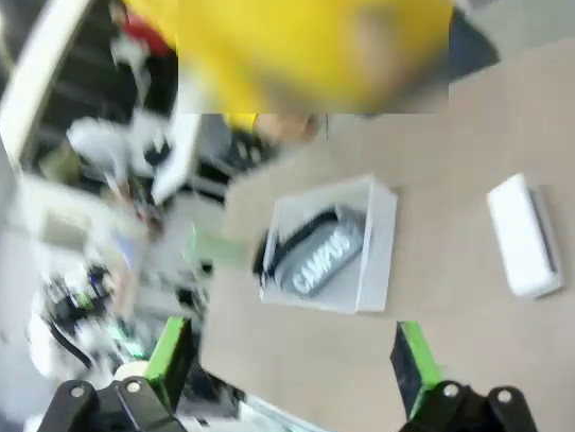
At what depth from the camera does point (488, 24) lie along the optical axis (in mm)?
1487

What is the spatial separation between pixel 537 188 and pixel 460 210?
119mm

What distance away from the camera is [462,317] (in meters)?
0.468

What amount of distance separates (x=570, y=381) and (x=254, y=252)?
78.0cm

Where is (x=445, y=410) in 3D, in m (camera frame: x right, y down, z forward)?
(0.042, 0.050, 0.087)

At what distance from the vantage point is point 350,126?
0.794 m

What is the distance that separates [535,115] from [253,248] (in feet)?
2.415

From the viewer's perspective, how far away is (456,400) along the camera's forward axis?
90 mm

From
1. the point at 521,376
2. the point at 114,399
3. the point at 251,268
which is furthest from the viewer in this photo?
the point at 251,268

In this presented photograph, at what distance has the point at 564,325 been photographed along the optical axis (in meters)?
0.354

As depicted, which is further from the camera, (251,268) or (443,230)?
(251,268)

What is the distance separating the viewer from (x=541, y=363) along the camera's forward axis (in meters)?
0.368

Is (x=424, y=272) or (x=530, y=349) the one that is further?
(x=424, y=272)

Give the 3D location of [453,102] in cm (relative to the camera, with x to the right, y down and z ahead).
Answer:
(27.2, -18.3, 57.5)

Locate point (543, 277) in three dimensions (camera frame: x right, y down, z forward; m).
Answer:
(0.277, 0.066, 0.351)

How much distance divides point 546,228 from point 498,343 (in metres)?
0.153

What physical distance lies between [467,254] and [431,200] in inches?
4.20

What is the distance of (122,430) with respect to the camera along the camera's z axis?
9.1 cm

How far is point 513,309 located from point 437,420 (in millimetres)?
418

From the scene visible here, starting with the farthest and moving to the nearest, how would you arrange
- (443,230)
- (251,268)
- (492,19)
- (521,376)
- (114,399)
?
(492,19)
(251,268)
(443,230)
(521,376)
(114,399)

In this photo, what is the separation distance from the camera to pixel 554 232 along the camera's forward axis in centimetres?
38.8

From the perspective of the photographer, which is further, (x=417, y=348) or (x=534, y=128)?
(x=534, y=128)

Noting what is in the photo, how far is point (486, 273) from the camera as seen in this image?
0.456m
